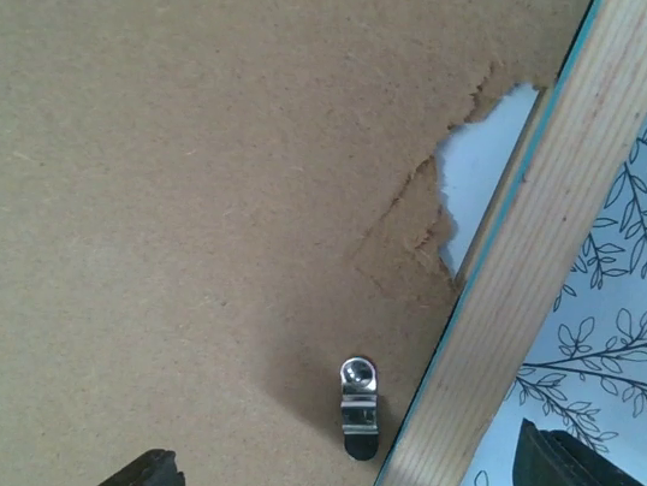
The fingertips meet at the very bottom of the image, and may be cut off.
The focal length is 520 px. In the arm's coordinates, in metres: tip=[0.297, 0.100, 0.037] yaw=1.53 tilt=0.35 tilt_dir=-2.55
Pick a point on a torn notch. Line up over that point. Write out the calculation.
Torn notch: pixel (482, 156)
Spot straight below the gripper: (366, 430)
Offset right in the picture: about 0.024 m
Offset up in the picture: about 0.059 m
Picture right, in the arm's axes = (cos(yaw), sin(yaw)) = (cos(1.53), sin(1.53)) = (0.041, 0.999)
Picture up, in the arm's axes = (-sin(yaw), cos(yaw)) = (-0.999, 0.041)
Move = offset right * picture right + offset up * picture up = 0.024 * (0.041, 0.999) + 0.059 * (-0.999, 0.041) = (-0.058, 0.026) m
Target = tip + move = (0.297, 0.100) + (-0.058, 0.026) = (0.239, 0.126) m
Distance to move = sqrt((-0.058)^2 + 0.026^2) = 0.064 m
Lined up to begin with (within 0.02 m)? 0.064 >= 0.02, so no
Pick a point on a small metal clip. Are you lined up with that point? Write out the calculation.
Small metal clip: pixel (357, 402)
Spot straight below the gripper: (366, 430)
Offset right in the picture: about -0.002 m
Offset up in the picture: about 0.005 m
Picture right, in the arm's axes = (cos(yaw), sin(yaw)) = (cos(1.53), sin(1.53)) = (0.041, 0.999)
Picture up, in the arm's axes = (-sin(yaw), cos(yaw)) = (-0.999, 0.041)
Move = offset right * picture right + offset up * picture up = -0.002 * (0.041, 0.999) + 0.005 * (-0.999, 0.041) = (-0.005, -0.002) m
Target = tip + move = (0.297, 0.100) + (-0.005, -0.002) = (0.292, 0.098) m
Distance to move = sqrt((-0.005)^2 + (-0.002)^2) = 0.005 m
Lined up (within 0.02 m)? 0.005 < 0.02, so yes
